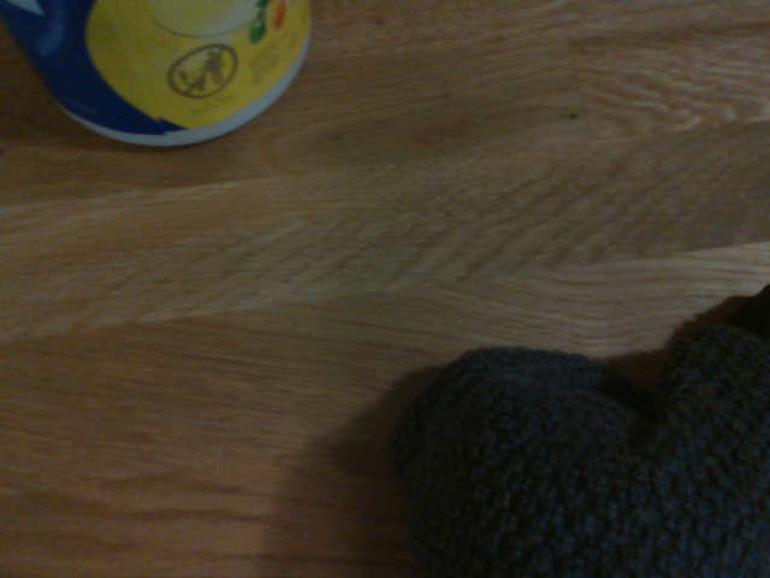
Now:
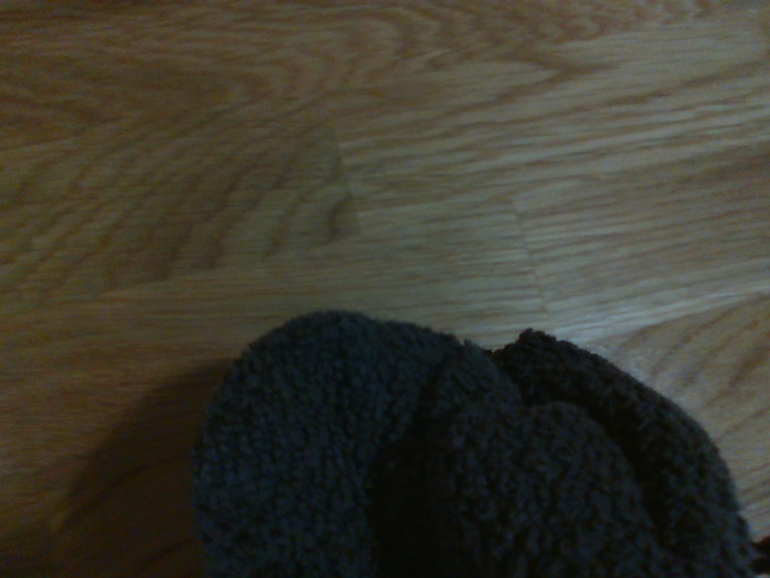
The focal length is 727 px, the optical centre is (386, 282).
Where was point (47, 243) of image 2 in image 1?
[630, 213]
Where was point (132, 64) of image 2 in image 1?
[684, 80]
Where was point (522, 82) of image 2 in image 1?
out of view
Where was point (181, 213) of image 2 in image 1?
[733, 198]
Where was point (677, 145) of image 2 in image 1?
out of view
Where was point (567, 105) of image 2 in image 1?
out of view
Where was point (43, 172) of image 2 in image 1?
[622, 159]
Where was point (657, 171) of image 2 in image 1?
out of view
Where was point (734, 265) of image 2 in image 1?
out of view
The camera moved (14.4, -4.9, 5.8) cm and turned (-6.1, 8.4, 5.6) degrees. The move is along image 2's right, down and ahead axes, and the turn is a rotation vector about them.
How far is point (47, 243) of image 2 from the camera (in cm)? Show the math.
Match in image 1: (630, 213)
Lens distortion: small
Corrected for the turn = (630, 213) rotated by (6.1, -8.4, -5.6) degrees = (508, 120)
Disparity in x = 508 - 47 = 461 px
Pixels from centre = 508 - 386 = 122 px
Depth = (focal length · move right - pixels from centre · move ahead) / disparity = (727 · 14.4 - 122 · 5.8) / 461 = (10468.8 - 707.6) / 461 = 9761.2 / 461 = 21.2 cm
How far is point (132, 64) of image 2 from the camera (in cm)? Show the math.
Match in image 1: (684, 80)
Lens distortion: small
Corrected for the turn = (684, 80) rotated by (6.1, -8.4, -5.6) degrees = (550, -18)
Disparity in x = 550 - 132 = 418 px
Pixels from centre = 550 - 386 = 164 px
Depth = (focal length · move right - pixels from centre · move ahead) / disparity = (727 · 14.4 - 164 · 5.8) / 418 = (10468.8 - 951.2) / 418 = 9517.6 / 418 = 22.8 cm
